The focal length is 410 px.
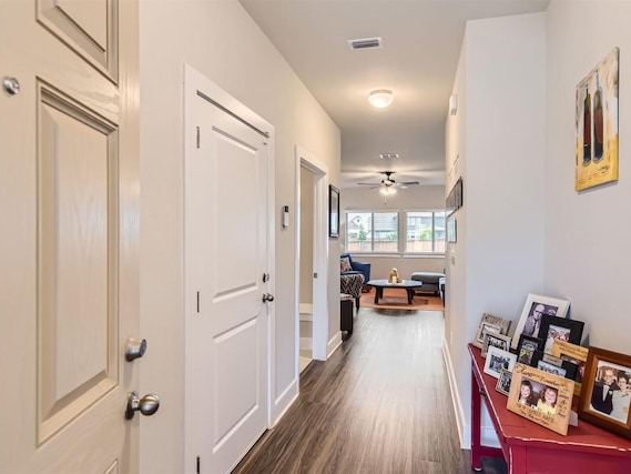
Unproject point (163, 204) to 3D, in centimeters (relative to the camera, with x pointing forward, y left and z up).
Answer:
(162, 60, 13)

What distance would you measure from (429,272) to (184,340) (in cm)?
865

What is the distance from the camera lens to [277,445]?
2.50 metres

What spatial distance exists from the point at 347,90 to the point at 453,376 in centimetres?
256

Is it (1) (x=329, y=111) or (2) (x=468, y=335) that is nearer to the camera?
(2) (x=468, y=335)

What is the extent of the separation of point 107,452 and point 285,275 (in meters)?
2.17

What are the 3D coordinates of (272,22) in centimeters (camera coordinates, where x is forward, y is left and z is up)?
(247, 26, 129)

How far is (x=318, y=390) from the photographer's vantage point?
11.3 ft

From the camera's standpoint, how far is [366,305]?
25.3ft

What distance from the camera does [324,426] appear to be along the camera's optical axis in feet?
9.05

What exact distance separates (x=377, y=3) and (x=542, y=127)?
1.15 m

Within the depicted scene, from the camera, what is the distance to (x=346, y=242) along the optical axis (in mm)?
10670

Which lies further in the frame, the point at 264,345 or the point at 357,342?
the point at 357,342

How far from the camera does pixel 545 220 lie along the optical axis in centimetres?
225

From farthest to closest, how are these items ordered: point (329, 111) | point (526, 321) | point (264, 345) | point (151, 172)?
point (329, 111) → point (264, 345) → point (526, 321) → point (151, 172)

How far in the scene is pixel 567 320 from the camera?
5.54 ft

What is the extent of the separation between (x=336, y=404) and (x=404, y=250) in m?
7.44

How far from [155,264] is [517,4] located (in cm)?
226

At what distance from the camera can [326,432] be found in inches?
105

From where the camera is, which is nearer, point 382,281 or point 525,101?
point 525,101

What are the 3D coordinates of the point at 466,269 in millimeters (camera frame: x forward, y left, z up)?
(2407, -895, -190)

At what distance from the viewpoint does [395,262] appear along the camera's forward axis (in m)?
10.3

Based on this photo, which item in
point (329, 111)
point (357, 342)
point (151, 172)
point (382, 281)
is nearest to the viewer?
point (151, 172)
